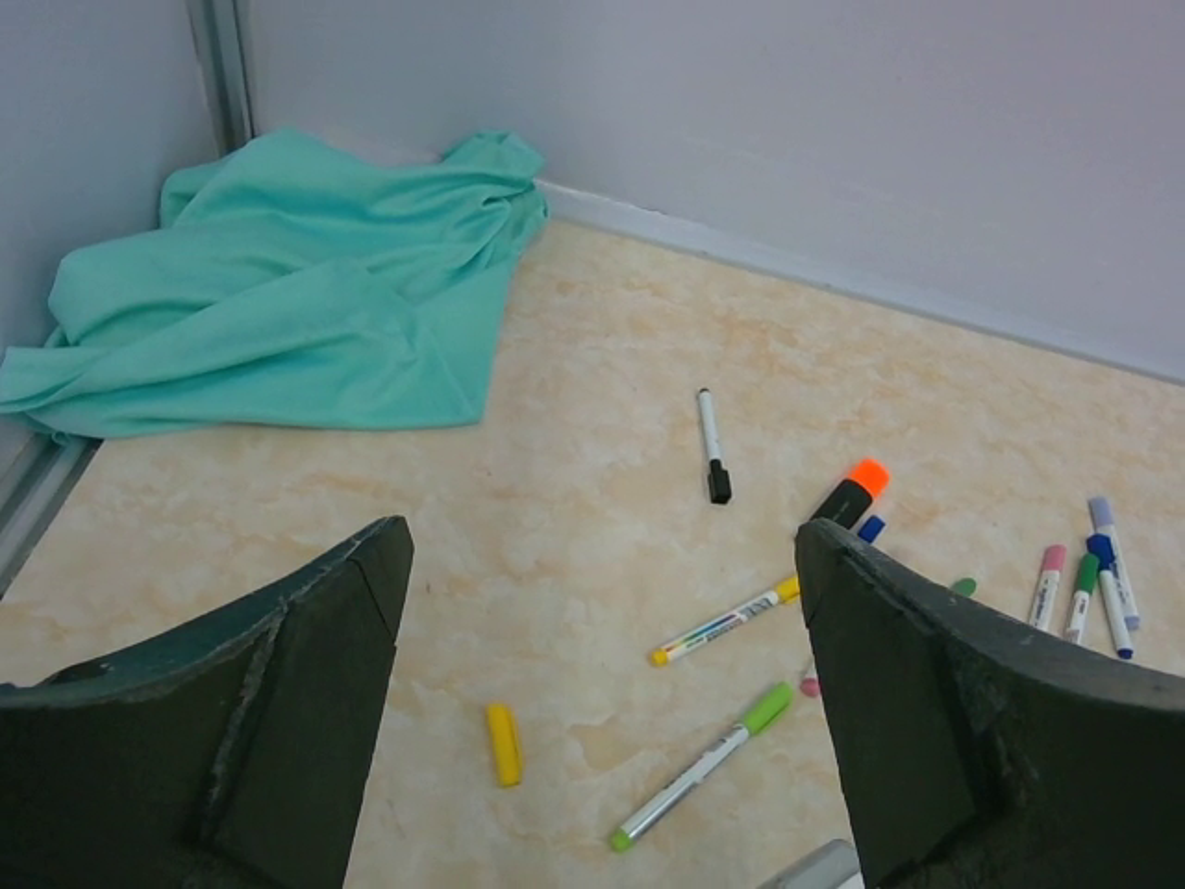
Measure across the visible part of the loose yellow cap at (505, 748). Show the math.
True size ≈ 4.2 cm
Edges: (498, 705), (513, 787)
Apparent size = √((513 - 498)² + (787 - 705)²) = 83 px
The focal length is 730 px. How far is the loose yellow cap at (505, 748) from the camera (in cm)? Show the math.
Distance = focal length · true size / apparent size = 730 · 4.2 / 83 = 36.9 cm
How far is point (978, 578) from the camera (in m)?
0.538
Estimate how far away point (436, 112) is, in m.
0.647
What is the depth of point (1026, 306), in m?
0.750
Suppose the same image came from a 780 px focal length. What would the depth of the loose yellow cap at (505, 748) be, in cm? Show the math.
Distance = focal length · true size / apparent size = 780 · 4.2 / 83 = 39.5 cm
